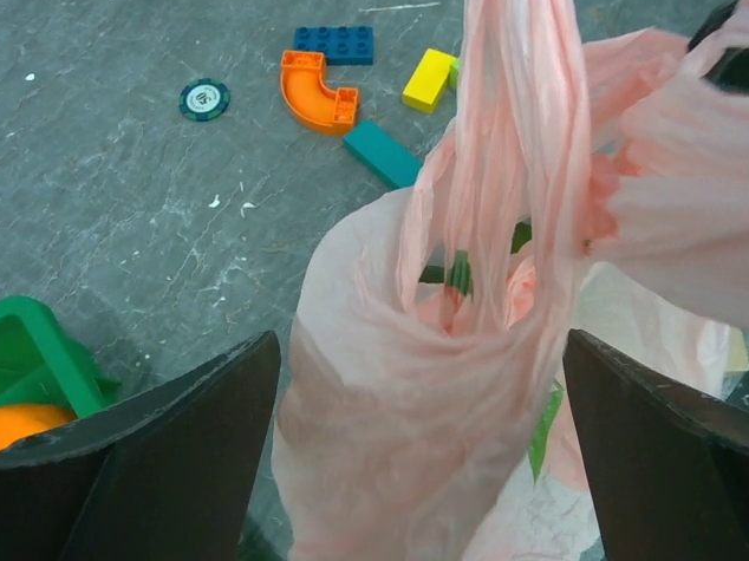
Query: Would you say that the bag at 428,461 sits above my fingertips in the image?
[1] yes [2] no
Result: [2]
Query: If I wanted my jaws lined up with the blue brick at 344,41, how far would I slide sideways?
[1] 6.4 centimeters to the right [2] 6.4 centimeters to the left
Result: [2]
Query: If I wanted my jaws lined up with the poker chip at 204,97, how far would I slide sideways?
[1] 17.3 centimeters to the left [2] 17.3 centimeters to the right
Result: [1]
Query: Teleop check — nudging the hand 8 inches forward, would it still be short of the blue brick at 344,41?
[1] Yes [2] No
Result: [1]
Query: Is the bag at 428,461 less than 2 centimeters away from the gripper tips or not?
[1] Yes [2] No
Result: [2]
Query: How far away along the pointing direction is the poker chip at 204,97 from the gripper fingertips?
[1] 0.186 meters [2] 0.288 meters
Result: [2]
